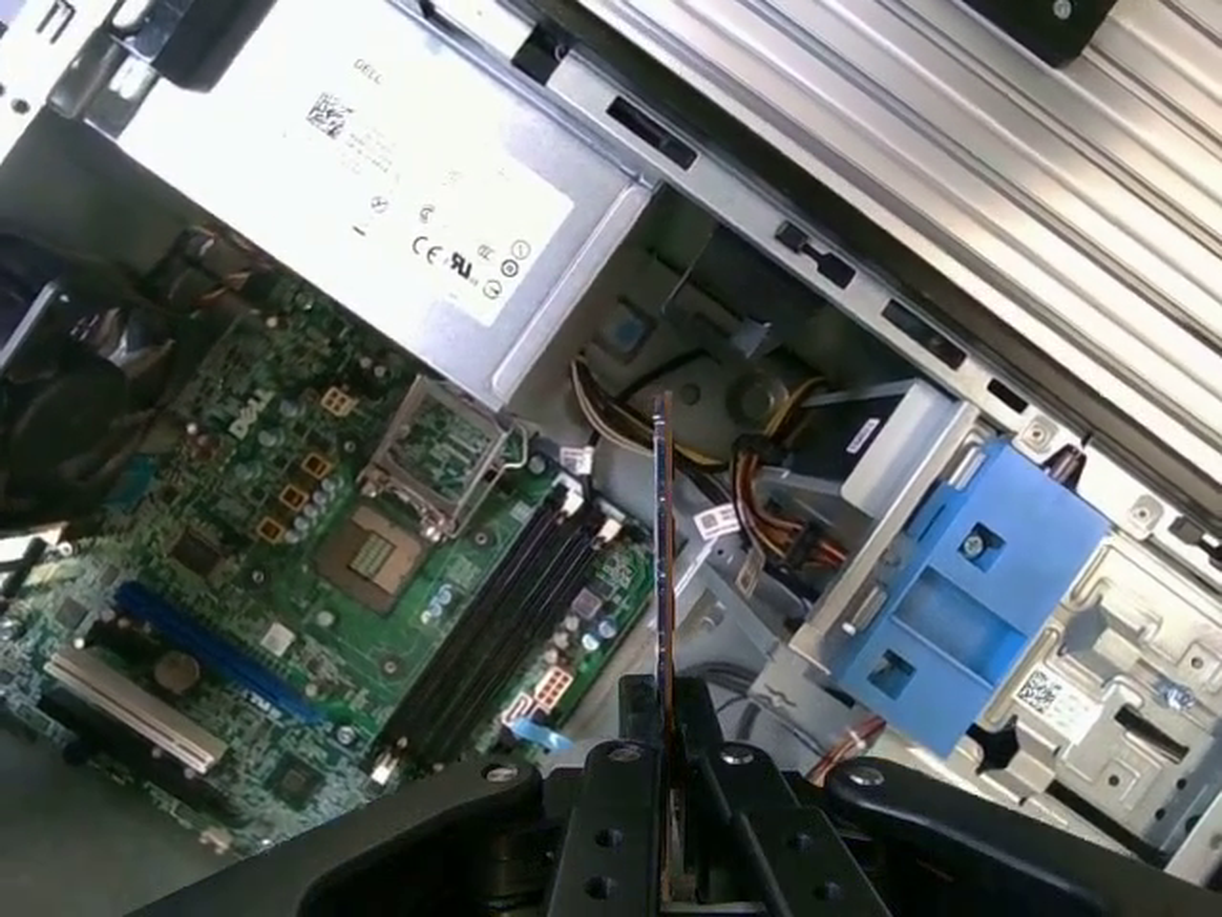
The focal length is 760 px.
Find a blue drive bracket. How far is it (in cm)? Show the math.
Location: (995, 553)
Endpoints: (876, 714), (1046, 476)
Span in the image = √((1046 - 876)² + (714 - 476)²) = 292 px
Actual span ≈ 8.1 cm
Depth = focal length × actual span / span in the image = 760 × 8.1 / 292 = 21.1 cm
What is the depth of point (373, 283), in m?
0.210
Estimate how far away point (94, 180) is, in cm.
22.9
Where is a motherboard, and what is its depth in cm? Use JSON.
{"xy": [340, 587], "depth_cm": 35.3}
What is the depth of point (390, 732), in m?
0.352
